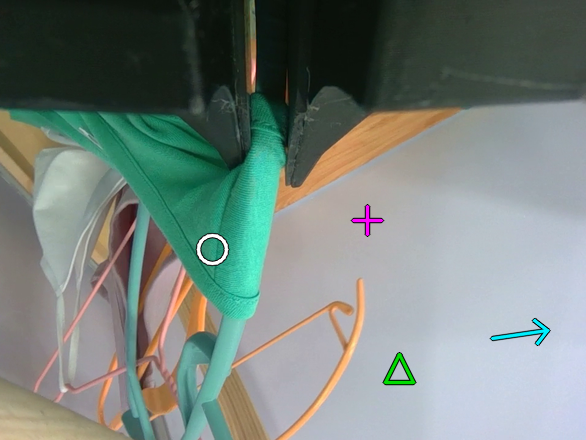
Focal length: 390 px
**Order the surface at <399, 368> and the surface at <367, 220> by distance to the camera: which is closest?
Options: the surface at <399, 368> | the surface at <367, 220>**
the surface at <399, 368>

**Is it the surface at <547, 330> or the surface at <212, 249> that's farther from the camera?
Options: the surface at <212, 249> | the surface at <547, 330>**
the surface at <547, 330>

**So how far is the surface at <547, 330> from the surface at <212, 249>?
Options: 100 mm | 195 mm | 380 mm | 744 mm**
744 mm

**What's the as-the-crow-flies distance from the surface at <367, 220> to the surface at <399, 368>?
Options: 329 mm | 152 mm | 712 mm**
329 mm

